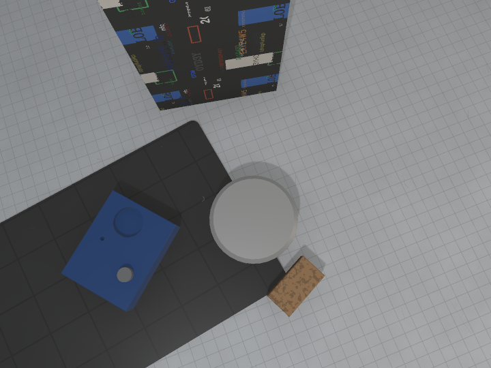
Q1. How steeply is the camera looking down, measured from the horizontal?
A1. 78 degrees

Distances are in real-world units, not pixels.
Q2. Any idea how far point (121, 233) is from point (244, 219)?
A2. 12.3 centimeters

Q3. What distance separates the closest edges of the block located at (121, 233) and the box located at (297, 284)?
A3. 11.0 centimeters

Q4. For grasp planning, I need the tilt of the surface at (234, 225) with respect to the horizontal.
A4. 0 degrees

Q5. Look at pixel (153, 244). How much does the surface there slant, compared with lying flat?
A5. 0 degrees

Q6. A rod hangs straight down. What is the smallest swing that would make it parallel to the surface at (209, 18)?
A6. 0 degrees

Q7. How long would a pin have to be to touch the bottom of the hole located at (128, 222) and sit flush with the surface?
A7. 0.5 centimeters

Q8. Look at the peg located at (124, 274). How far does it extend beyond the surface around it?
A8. 0.6 centimeters

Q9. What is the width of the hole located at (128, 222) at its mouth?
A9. 3.0 centimeters

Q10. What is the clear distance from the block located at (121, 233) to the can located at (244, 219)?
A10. 3.3 centimeters

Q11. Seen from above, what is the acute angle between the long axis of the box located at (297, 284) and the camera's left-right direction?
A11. 47 degrees

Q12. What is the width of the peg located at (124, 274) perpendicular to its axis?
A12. 1.4 centimeters

